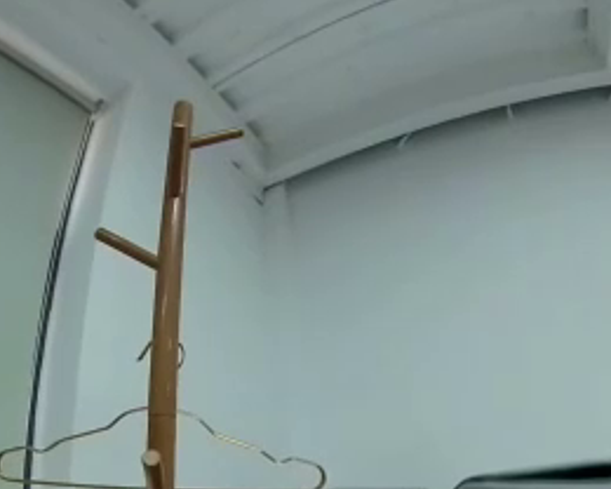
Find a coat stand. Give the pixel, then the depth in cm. (165, 316), 38 cm
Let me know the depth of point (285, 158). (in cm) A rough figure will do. 221
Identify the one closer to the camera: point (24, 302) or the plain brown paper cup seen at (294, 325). no plain brown paper cup in view
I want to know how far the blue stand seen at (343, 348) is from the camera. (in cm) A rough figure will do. not visible
